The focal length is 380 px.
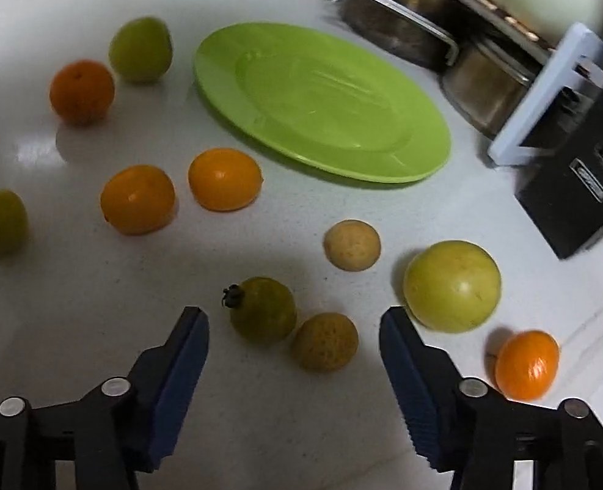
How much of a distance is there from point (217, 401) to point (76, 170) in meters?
0.15

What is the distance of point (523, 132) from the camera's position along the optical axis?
28.8 cm

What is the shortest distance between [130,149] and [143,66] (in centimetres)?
6.2

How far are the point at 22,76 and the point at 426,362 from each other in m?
0.34

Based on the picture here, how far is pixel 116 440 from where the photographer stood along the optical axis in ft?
0.20

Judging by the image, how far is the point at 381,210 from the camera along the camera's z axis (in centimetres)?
25.1

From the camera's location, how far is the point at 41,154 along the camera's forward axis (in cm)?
19.1

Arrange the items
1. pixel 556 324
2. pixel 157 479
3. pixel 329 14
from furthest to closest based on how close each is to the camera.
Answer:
pixel 329 14, pixel 556 324, pixel 157 479

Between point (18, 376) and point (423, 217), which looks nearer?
point (18, 376)

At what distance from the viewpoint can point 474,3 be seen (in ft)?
0.93

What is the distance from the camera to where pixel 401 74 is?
0.35 metres

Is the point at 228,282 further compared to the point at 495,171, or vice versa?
the point at 495,171

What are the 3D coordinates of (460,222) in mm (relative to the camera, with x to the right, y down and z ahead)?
(123, -16, 273)

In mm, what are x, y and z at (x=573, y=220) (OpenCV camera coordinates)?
(242, -16, 272)

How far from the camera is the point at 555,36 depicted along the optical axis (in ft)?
0.81

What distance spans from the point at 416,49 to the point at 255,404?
0.45 metres

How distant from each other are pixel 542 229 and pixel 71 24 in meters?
0.51

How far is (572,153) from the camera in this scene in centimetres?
26.4

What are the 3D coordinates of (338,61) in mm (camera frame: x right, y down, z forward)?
(38, -184, 346)

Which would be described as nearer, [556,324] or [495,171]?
[556,324]

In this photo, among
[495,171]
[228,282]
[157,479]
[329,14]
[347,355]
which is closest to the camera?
[157,479]

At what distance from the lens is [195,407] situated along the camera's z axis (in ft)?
0.49

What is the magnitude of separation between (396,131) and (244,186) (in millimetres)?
171
